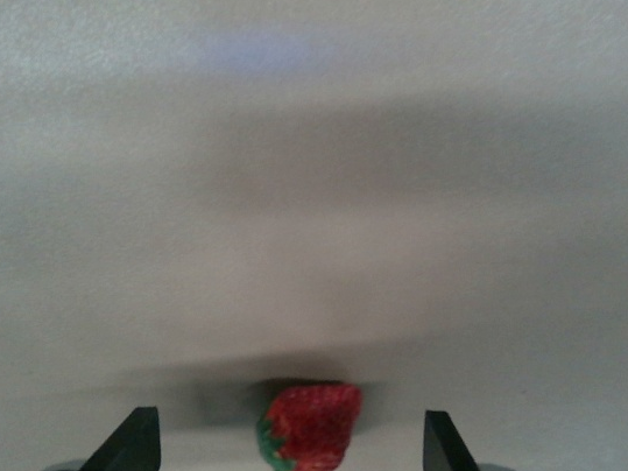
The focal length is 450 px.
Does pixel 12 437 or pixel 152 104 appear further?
pixel 12 437

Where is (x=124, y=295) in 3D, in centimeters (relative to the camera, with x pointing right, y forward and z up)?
(-6.3, 15.0, -2.0)

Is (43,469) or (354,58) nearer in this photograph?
(354,58)

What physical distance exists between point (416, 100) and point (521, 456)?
5.78 inches

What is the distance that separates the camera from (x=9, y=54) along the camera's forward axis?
127 millimetres

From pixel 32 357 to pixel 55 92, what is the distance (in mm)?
89

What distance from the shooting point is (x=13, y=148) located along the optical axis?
0.442ft

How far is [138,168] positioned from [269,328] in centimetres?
6.7

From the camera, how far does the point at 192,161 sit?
138mm

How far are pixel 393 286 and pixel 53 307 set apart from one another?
11.4 centimetres

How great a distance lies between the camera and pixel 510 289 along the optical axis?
0.15 meters

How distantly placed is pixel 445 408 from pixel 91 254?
0.14 meters

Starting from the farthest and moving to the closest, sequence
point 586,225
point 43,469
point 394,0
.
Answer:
point 43,469 > point 586,225 > point 394,0

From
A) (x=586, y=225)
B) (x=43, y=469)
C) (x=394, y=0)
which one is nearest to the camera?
(x=394, y=0)

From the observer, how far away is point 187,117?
134 millimetres

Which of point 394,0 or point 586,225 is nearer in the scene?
point 394,0

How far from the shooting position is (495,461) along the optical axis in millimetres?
177

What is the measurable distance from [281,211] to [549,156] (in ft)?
0.28

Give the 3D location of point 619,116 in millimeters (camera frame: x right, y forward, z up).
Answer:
(95, 138, 37)

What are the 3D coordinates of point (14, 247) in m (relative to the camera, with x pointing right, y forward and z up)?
(-0.094, 0.143, -0.004)

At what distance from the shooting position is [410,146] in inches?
5.47

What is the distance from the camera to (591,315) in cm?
15.9

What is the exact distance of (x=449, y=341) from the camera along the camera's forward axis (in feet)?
0.52
